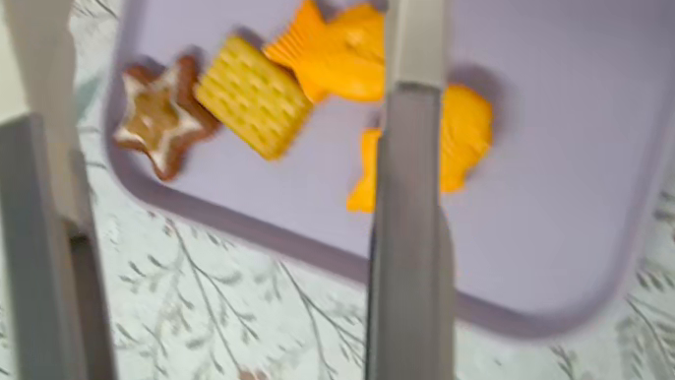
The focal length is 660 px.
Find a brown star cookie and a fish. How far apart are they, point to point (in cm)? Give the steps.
Brown star cookie: at (163, 123), depth ≈ 28.7 cm
Fish: at (334, 53), depth ≈ 25.9 cm
Gap across the image ≈ 7.4 cm
Depth gap = 28.7 − 25.9 = 2.8 cm
Straight-line distance = √(gap across the image² + depth gap²) = √(7.4² + 2.8²) = 7.9 cm
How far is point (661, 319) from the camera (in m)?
0.24
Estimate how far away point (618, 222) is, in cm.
23.8
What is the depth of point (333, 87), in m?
0.26
